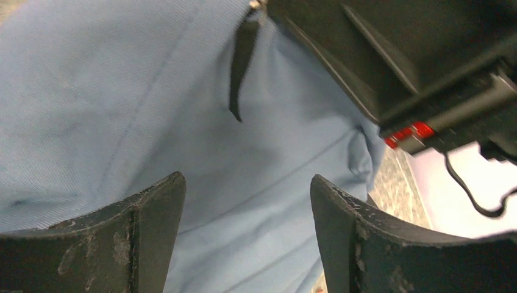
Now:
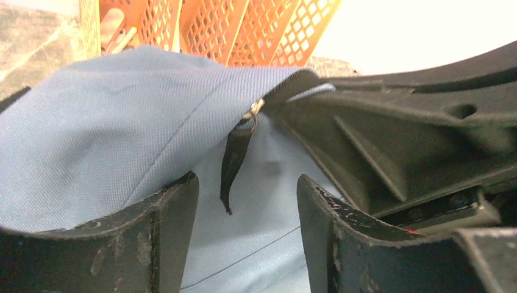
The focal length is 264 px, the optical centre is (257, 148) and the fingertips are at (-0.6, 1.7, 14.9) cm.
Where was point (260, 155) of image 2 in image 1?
[266, 76]
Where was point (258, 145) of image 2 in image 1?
[264, 63]
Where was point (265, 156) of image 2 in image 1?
[272, 77]
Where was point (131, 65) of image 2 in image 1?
out of view
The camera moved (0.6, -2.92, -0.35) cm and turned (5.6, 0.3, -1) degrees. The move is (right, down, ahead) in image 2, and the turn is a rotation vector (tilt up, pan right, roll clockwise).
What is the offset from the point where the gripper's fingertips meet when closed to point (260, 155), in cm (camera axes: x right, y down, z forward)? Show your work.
In image 1: (266, 76)
Lens distortion: small
Corrected for the turn = (266, 76) rotated by (-5.6, -0.3, 1) degrees = (265, 103)
Parallax in y = 103 - 155 = -52 px
Pixels from centre = 103 - 148 = -45 px
Depth = (focal length * move down - pixels from centre * move ahead) / parallax = (264 * (-2.92) - (-45) * (-0.35)) / (-52) = (-770.88 - 15.75) / (-52) = -786.63 / (-52) = 15.1 cm
Right of the camera = (x - centre x) * depth / focal length = (260 - 257) * 15.1 / 264 = 0.2 cm
Down from the camera = (y - centre y) * depth / focal length = (155 - 148) * 15.1 / 264 = 0.4 cm
Offset = (right, down, depth) - fingertips = (0.2, 0.4, 15.1) - (-0.6, 1.7, 14.9) = (0.8, -1.3, 0.2) cm
Between the fingers? maybe
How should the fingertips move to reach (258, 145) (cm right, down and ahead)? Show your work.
In image 1: (264, 63)
Lens distortion: small
Corrected for the turn = (264, 63) rotated by (-5.6, -0.3, 1) degrees = (264, 91)
Parallax in y = 91 - 145 = -54 px
Pixels from centre = 91 - 148 = -57 px
Depth = (focal length * move down - pixels from centre * move ahead) / parallax = (264 * (-2.92) - (-57) * (-0.35)) / (-54) = (-770.88 - 19.95) / (-54) = -790.83 / (-54) = 14.6 cm
Right of the camera = (x - centre x) * depth / focal length = (258 - 257) * 14.6 / 264 = 0.1 cm
Down from the camera = (y - centre y) * depth / focal length = (145 - 148) * 14.6 / 264 = -0.2 cm
Offset = (right, down, depth) - fingertips = (0.1, -0.2, 14.6) - (-0.6, 1.7, 14.9) = (0.7, -1.9, -0.3) cm
Between the fingers? maybe
